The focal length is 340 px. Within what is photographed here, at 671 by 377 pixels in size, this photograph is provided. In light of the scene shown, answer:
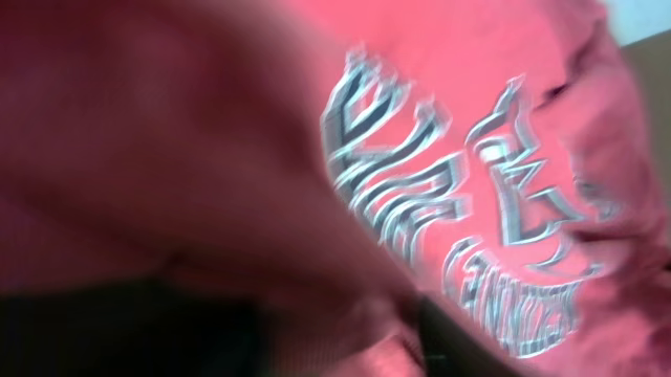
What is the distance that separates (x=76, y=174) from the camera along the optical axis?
0.254 ft

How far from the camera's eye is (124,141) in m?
0.085

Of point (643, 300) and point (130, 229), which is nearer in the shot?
point (130, 229)

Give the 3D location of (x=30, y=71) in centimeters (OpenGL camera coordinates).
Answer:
(-6.8, 2.6, -7.5)

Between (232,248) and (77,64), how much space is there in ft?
0.195

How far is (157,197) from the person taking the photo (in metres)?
0.087

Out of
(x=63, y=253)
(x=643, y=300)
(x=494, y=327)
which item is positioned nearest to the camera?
(x=63, y=253)

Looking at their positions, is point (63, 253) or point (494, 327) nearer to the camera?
point (63, 253)

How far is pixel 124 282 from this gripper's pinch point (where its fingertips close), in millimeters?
54

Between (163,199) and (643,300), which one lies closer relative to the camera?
(163,199)

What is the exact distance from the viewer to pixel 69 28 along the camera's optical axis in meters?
0.081

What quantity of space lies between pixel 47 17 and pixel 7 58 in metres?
0.013

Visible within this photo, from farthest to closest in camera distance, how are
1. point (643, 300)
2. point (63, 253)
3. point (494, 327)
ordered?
point (643, 300) → point (494, 327) → point (63, 253)

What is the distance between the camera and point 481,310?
0.185 m

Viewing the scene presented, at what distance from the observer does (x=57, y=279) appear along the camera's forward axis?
73 mm

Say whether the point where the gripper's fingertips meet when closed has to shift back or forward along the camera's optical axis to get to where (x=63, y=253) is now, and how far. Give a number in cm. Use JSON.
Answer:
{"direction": "back", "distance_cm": 2.1}

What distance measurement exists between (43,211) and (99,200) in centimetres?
1.0

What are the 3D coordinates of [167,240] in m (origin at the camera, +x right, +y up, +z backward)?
(-0.044, -0.013, -0.088)

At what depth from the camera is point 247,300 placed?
98 millimetres

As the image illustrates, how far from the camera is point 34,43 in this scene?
7.6cm

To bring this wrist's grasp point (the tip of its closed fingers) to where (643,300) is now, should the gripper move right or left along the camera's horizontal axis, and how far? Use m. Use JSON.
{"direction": "right", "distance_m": 0.277}

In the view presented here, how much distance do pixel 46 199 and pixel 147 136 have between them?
0.026 m

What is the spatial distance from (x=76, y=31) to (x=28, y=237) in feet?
0.163

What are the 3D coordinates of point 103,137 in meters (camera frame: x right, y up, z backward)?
(-0.057, 0.013, -0.082)

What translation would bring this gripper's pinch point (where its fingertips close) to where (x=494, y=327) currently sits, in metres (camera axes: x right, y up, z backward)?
(0.090, -0.045, -0.097)

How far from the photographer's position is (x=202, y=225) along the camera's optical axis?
0.092 meters
